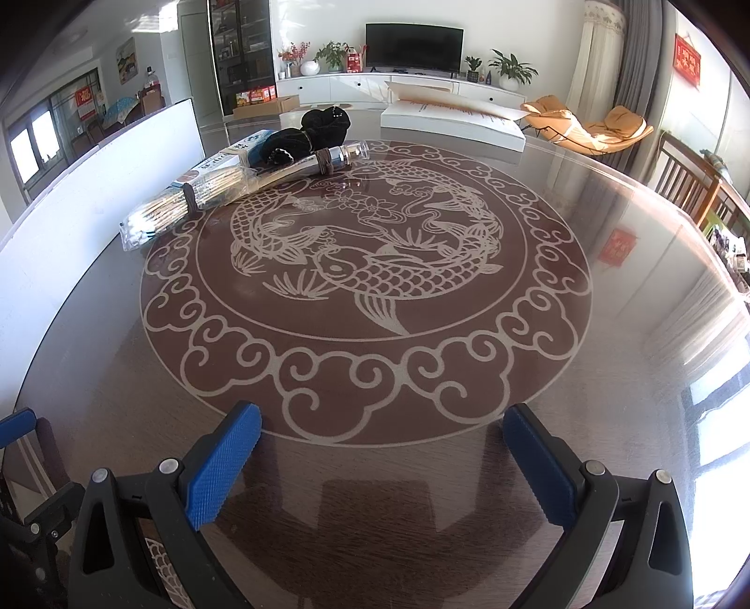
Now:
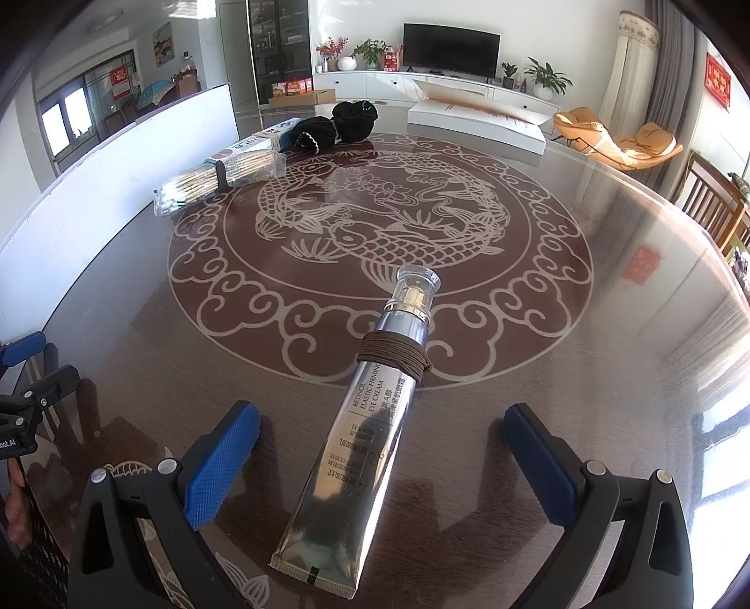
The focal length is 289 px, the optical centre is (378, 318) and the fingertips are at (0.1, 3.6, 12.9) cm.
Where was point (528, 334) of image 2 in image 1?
[539, 360]
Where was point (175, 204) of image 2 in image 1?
[144, 236]
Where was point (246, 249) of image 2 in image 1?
[224, 288]
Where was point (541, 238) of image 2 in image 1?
[537, 248]
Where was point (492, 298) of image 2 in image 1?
[498, 324]
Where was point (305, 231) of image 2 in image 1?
[287, 262]
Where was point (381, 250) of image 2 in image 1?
[374, 280]
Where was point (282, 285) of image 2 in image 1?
[270, 330]
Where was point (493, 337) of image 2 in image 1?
[505, 368]
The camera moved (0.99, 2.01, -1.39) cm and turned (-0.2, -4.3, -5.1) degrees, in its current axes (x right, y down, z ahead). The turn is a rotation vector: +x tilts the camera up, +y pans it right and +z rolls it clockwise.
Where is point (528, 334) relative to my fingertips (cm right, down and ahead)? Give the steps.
Same point in image 1: (539, 360)
Lens distortion: too large to triangulate
Depth: about 13.7 cm
Right of the camera: about 7.9 cm
Down from the camera: about 0.8 cm
Offset = (right, down, depth) - fingertips = (7.9, 0.8, 13.7) - (0.1, 3.6, 12.9) = (7.8, -2.8, 0.8) cm
Between the fingers? no
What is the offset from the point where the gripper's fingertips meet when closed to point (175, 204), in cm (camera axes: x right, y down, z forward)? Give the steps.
Same point in image 1: (144, 236)
Lens distortion: too large to triangulate
Depth: about 20.3 cm
Right of the camera: about -18.9 cm
Down from the camera: about -10.6 cm
Offset = (right, down, depth) - fingertips = (-18.9, -10.6, 20.3) - (0.1, 3.6, 12.9) = (-19.0, -14.2, 7.4) cm
Between the fingers? no
